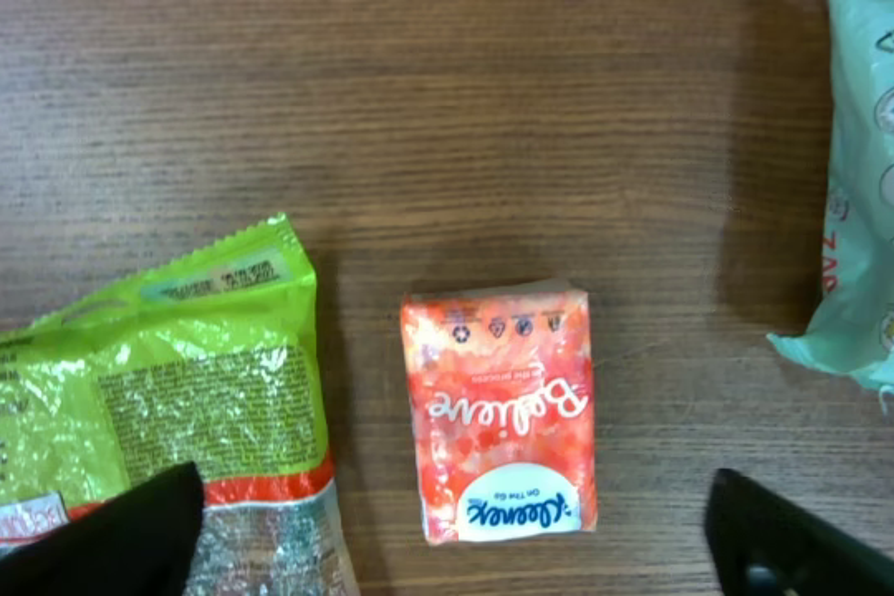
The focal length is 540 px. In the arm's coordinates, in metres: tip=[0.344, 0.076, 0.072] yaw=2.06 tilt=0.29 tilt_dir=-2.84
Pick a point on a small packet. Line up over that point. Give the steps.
Small packet: at (497, 341)
Where the gripper would land: (443, 394)
Error right in the picture ≈ 0.015 m
Error up in the picture ≈ 0.015 m
Picture right, in the arm's axes = (cos(yaw), sin(yaw)) = (cos(2.06), sin(2.06)) = (-0.470, 0.883)
Picture up, in the arm's axes = (-sin(yaw), cos(yaw)) = (-0.883, -0.470)
Move = error right × picture right + error up × picture up = 0.015 × (-0.470, 0.883) + 0.015 × (-0.883, -0.470) = (-0.020, 0.006) m
Target = tip + move = (0.344, 0.076) + (-0.020, 0.006) = (0.324, 0.082) m
Length of the move = √((-0.020)² + 0.006²) = 0.021 m
Already lined up (within 0.02 m)? 0.021 ≥ 0.02, so no
